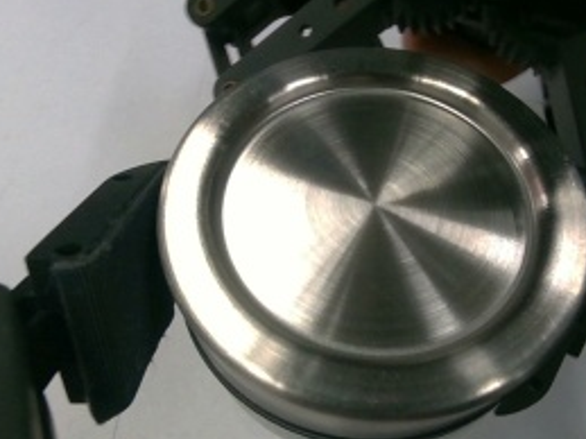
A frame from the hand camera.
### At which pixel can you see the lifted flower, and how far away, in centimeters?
I can't find the lifted flower in this picture.

### Find the distance between the spot at 168,383 and the camera. A rough figure will do.
21 cm

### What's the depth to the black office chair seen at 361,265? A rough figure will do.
I can't spot any black office chair.

### Locate the lid and estimate the distance from the camera (centimeters).
376,229, 8 cm

